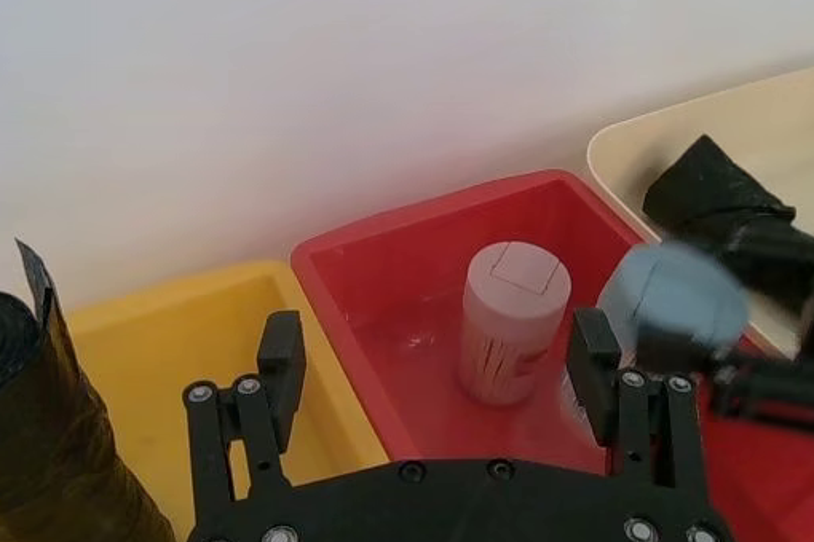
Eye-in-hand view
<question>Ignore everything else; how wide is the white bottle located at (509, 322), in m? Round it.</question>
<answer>Around 0.05 metres across.</answer>
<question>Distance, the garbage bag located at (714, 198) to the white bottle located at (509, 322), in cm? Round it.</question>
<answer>Just about 23 centimetres.</answer>
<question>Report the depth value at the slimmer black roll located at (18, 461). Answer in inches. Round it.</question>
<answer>About 6 inches.</answer>
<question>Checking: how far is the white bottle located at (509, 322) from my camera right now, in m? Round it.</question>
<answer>It's roughly 0.30 metres from the lens.</answer>
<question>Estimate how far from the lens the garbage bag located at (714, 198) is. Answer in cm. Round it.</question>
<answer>It's about 44 centimetres away.</answer>
